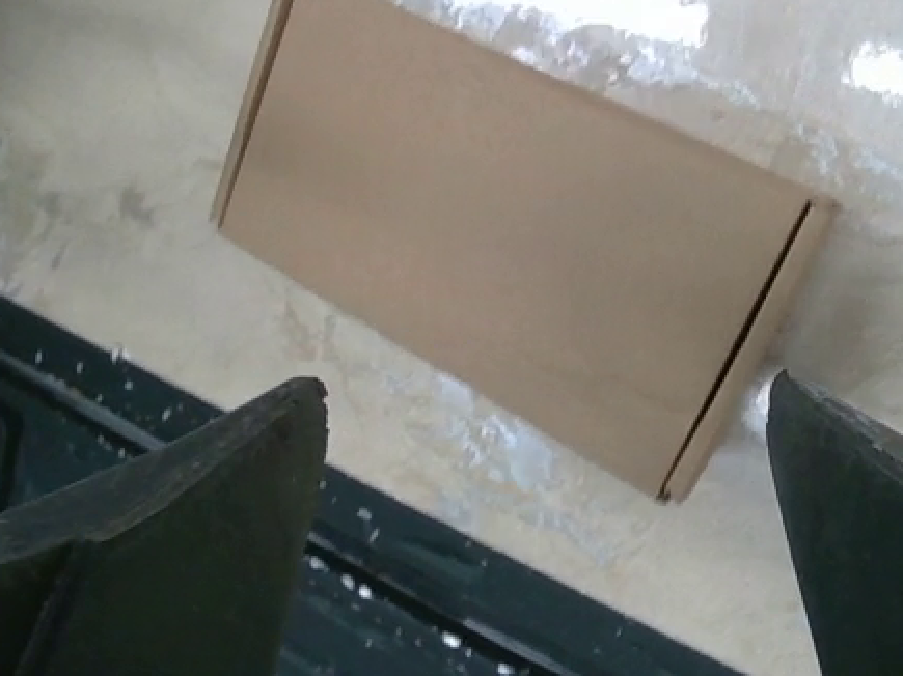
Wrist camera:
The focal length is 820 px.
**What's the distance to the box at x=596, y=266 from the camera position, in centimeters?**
22.5

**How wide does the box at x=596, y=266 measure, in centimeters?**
9.2

